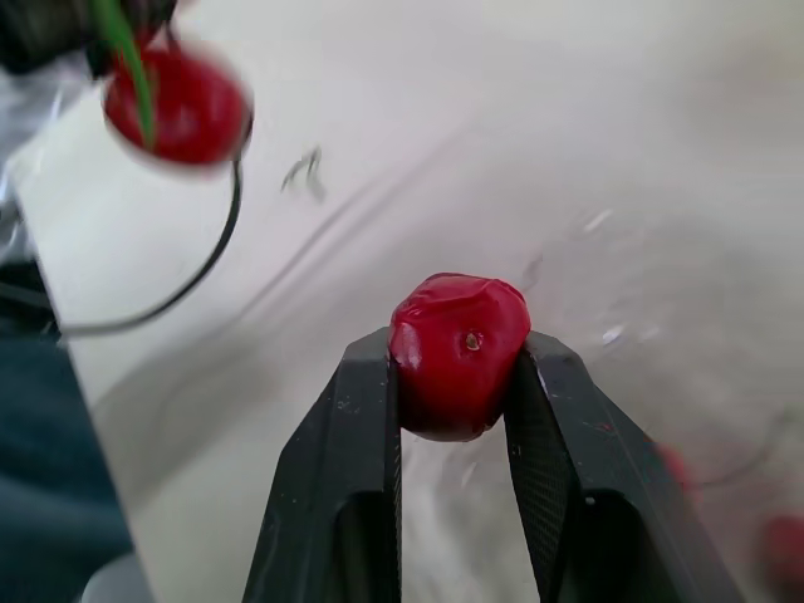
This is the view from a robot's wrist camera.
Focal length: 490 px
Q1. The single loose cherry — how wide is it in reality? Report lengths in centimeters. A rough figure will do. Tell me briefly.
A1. A gripper closing on the single loose cherry needs an opening of about 2 cm.

